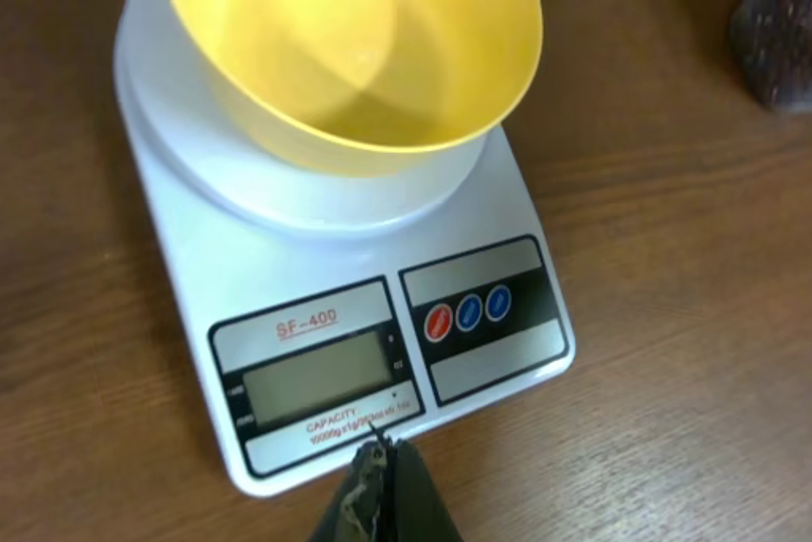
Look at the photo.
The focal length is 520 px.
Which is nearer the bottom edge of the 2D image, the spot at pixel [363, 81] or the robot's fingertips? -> the robot's fingertips
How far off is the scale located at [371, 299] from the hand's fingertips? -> 106 mm
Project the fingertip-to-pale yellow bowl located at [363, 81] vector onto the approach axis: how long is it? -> 139 mm
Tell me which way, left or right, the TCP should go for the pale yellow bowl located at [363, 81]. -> left
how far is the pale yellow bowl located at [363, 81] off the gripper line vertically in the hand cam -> 56 mm up
